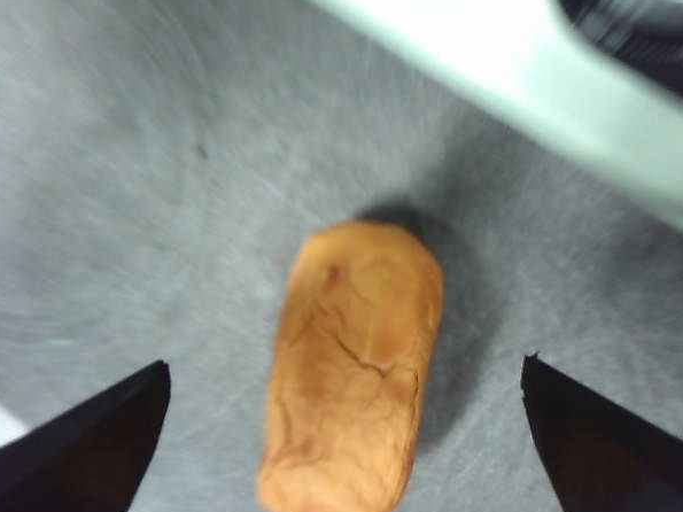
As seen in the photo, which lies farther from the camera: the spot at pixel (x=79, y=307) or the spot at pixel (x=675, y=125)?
spot at pixel (x=79, y=307)

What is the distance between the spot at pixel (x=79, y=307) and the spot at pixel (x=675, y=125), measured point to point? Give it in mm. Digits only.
207

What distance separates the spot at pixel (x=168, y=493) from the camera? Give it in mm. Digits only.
208

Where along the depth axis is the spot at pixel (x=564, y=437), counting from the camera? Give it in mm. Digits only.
101

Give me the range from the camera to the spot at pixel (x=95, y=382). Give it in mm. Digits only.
211

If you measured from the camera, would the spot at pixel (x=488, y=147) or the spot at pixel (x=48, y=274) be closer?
spot at pixel (x=488, y=147)

